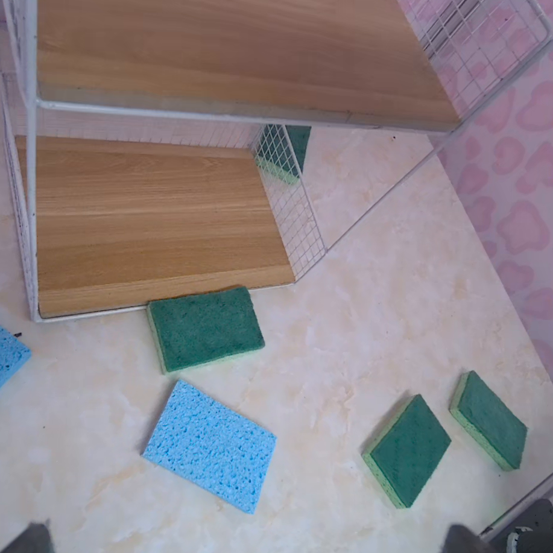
From one end to the other, the green sponge seen at x=482, y=413 is roughly 127 millimetres.
From the viewpoint of this photo, the green sponge seen at x=482, y=413 is 552 millimetres away.
